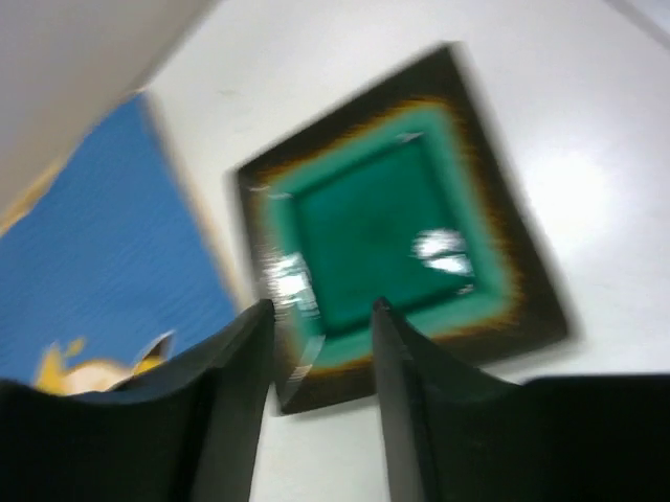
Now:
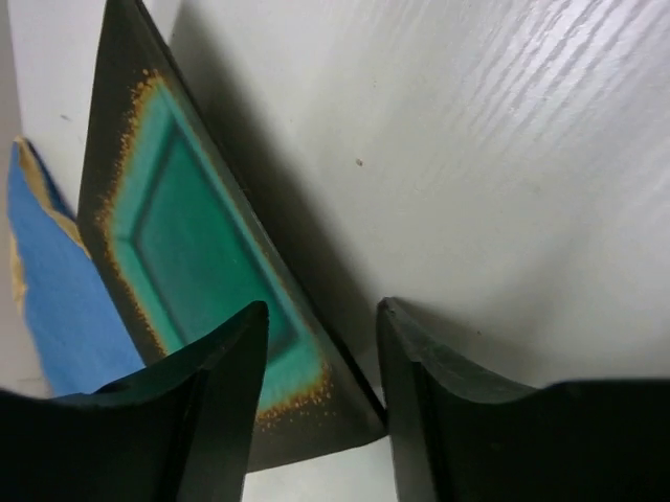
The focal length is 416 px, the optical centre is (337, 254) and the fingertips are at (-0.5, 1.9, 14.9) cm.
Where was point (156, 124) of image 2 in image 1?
[400, 127]
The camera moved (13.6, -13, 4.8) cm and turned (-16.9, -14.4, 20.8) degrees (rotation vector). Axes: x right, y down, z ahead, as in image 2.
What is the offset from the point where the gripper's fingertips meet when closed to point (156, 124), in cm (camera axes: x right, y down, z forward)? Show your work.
In image 1: (400, 127)
Lens distortion: small
Without the rotation = (400, 127) rotated by (16.9, 14.4, -20.8) degrees = (444, -77)
Shift in x = 444 - 156 = 288 px
Pixels from centre = 444 - 337 = 107 px
Depth = (focal length × move right - pixels from centre × move ahead) / shift = (416 × 13.6 - 107 × 4.8) / 288 = (5657.6 - 513.6) / 288 = 5144 / 288 = 17.9 cm
Right of the camera = (x - centre x) × depth / focal length = (156 - 337) × 17.9 / 416 = -7.8 cm
Down from the camera = (y - centre y) × depth / focal length = (124 - 254) × 17.9 / 416 = -5.6 cm
From the fingertips = (right, down, depth) - fingertips = (-7.8, -5.6, 17.9) - (-0.5, 1.9, 14.9) = (-7.3, -7.5, 3.0) cm
Would closing now pinch that exact spot? no
